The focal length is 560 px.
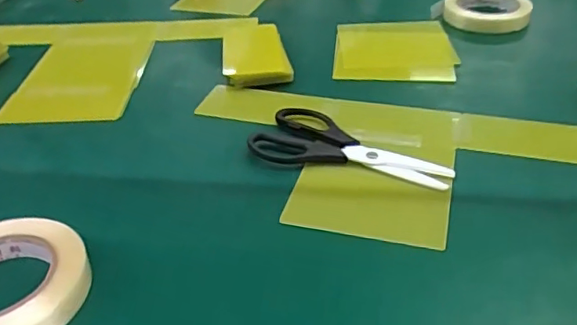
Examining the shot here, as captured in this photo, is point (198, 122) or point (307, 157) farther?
point (198, 122)

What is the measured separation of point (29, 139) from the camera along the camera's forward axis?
1.833 feet

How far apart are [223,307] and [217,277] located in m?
0.026

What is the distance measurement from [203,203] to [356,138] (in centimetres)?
16.1

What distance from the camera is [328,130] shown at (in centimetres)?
55.6

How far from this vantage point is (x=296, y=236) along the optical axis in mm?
451

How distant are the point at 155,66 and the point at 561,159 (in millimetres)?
469

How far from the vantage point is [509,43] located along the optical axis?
754 mm

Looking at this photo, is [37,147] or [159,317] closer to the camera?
[159,317]

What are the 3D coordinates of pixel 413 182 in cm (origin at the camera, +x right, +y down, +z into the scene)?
(11.0, 1.8, 49.4)

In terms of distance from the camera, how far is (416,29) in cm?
74.5

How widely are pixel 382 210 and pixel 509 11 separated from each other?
0.450 meters

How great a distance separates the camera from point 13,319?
1.190 ft

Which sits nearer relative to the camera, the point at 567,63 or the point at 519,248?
the point at 519,248

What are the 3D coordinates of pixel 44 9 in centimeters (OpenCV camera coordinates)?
(-39.2, -24.6, 90.5)

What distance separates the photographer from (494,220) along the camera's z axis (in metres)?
0.456

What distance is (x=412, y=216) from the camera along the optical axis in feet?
1.515

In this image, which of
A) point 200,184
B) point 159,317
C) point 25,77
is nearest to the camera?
point 159,317

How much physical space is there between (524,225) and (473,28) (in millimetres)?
397

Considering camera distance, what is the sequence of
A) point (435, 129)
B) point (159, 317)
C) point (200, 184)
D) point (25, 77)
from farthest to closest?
1. point (25, 77)
2. point (435, 129)
3. point (200, 184)
4. point (159, 317)

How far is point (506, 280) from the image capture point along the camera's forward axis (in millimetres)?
404

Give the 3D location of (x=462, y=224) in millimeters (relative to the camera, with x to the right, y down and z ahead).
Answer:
(139, 50, 453)

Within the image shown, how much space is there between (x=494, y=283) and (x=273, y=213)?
7.07 inches
